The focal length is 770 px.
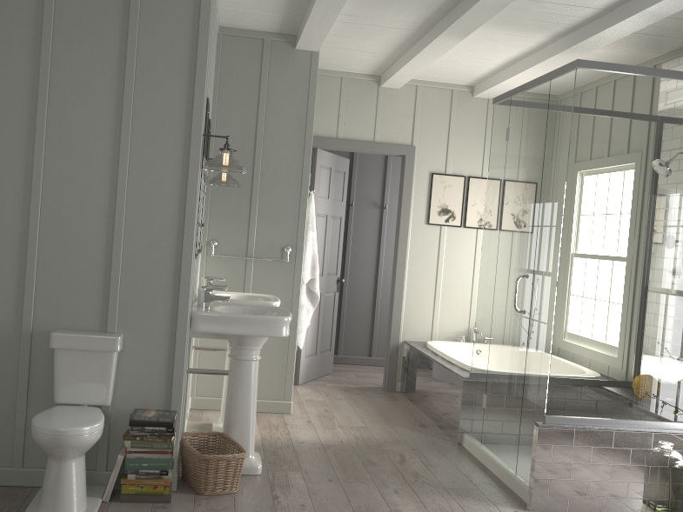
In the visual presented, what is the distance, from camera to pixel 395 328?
22.5 feet

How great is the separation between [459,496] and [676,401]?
127cm

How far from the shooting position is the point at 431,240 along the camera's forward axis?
22.6 ft

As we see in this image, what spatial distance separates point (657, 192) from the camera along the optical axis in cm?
411

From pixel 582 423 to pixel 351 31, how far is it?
303 centimetres

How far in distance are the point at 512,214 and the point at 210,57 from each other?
202 centimetres

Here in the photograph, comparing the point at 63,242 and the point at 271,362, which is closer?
the point at 63,242

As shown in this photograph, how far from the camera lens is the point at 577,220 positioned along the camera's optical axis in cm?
404

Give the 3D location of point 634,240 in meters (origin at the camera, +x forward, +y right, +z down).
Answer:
(4.10, 1.55, -0.08)

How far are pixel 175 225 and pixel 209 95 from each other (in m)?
1.02

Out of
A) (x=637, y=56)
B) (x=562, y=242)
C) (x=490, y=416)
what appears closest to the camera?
(x=562, y=242)

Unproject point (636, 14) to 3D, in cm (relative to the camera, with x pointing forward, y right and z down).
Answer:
(423, 161, -132)

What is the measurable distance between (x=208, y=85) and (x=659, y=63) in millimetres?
3233

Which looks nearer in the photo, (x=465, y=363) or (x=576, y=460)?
(x=576, y=460)

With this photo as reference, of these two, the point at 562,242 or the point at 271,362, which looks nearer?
the point at 562,242

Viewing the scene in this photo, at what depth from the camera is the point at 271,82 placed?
221 inches

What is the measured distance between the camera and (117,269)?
3762 mm

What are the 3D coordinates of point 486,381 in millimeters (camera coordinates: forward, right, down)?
(4936, 927, 801)

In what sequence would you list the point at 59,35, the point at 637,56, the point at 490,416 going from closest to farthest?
1. the point at 59,35
2. the point at 490,416
3. the point at 637,56

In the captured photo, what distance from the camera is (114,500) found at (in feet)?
12.0

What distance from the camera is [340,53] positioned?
6056 millimetres

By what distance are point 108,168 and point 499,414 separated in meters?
2.69

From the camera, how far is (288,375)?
570 centimetres
